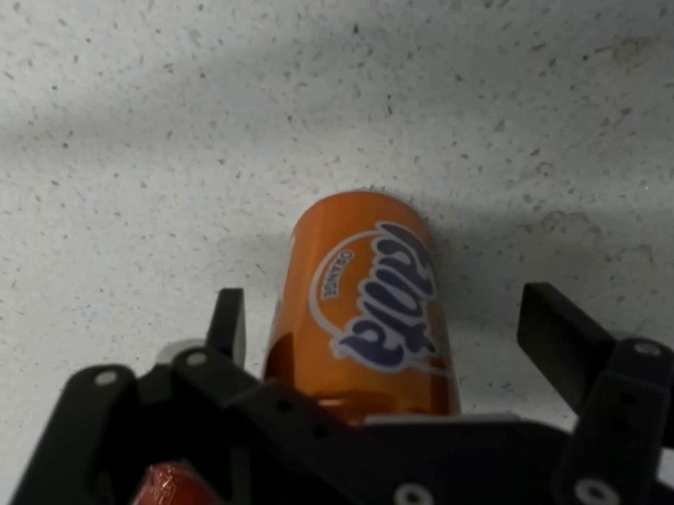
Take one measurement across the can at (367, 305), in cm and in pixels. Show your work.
Real span ≈ 5.0 cm
Endpoints: (275, 316), (438, 298)
Span in the image = √((438 − 275)² + (316 − 298)²) = 164 px
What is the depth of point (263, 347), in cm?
24.8
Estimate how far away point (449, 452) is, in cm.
9.0
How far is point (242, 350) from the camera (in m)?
0.149
